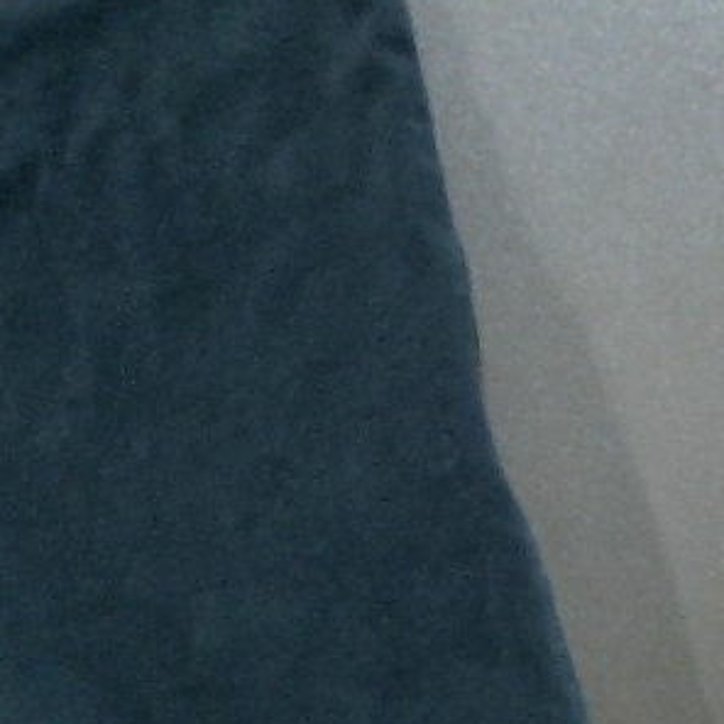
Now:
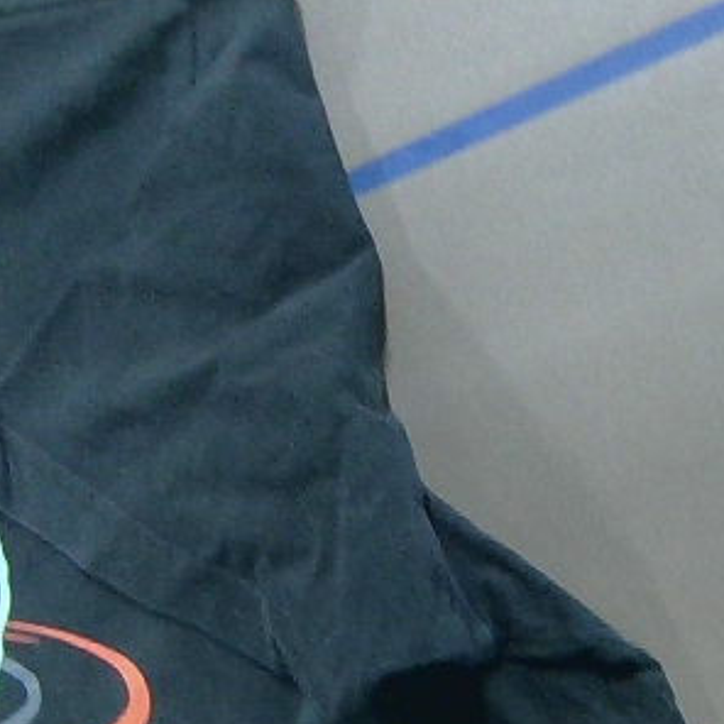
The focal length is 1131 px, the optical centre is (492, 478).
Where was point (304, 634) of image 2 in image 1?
out of view
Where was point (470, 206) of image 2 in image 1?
out of view
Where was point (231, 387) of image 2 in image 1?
out of view
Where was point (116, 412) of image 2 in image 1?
out of view
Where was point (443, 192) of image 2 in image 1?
out of view
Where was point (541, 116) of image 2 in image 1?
out of view
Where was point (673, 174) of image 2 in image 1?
out of view
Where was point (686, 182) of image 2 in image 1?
out of view
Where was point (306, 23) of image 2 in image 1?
out of view
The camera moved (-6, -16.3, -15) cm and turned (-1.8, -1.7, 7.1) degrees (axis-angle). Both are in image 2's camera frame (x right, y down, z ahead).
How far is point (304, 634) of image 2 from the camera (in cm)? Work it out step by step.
Match in image 1: out of view, so can't triangulate
Depth by eye ≈ 35.7 cm
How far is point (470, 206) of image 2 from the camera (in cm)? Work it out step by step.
Match in image 1: out of view, so can't triangulate
Depth by eye ≈ 36.7 cm
